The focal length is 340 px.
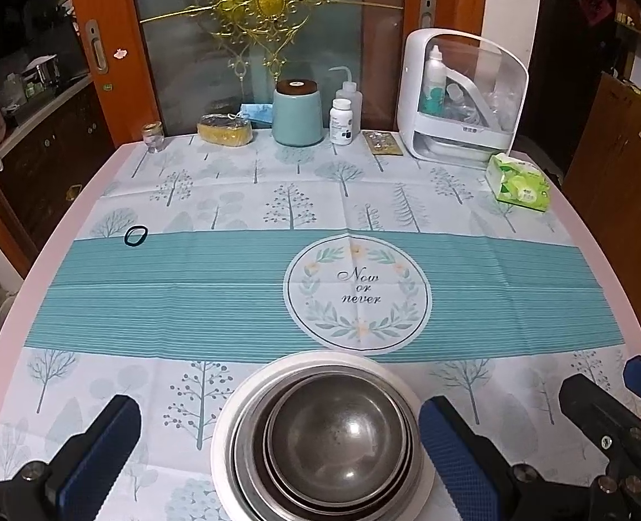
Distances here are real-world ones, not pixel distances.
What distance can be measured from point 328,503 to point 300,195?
1.609 ft

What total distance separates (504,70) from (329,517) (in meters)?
0.87

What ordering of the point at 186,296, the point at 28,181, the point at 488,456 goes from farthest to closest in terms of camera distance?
the point at 28,181, the point at 186,296, the point at 488,456

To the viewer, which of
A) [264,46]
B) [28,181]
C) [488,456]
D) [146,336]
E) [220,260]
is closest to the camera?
[488,456]

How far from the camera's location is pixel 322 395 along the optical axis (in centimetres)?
26.3

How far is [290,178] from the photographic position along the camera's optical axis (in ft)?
2.08

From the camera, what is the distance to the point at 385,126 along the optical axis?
2.806 ft

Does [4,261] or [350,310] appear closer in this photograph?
[350,310]

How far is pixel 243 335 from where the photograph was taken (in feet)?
1.30

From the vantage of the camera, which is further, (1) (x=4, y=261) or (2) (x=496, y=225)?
(1) (x=4, y=261)

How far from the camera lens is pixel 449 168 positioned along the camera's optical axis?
2.297 feet

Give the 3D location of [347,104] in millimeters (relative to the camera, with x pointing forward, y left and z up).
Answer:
(679, -66, 335)

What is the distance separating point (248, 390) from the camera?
0.33 m

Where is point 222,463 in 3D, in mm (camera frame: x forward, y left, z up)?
(273, 89, -191)

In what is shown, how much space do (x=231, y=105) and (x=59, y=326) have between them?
0.65 meters

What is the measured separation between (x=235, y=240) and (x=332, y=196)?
7.55 inches

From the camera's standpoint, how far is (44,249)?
49.4cm

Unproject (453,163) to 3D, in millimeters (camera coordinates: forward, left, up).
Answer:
(712, -303, 224)

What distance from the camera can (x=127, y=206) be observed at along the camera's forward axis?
57.2 centimetres

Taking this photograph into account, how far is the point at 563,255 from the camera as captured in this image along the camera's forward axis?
1.773ft

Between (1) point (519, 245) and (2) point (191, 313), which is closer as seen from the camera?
(2) point (191, 313)

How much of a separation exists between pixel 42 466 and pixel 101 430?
0.02 metres

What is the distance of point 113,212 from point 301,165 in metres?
0.38
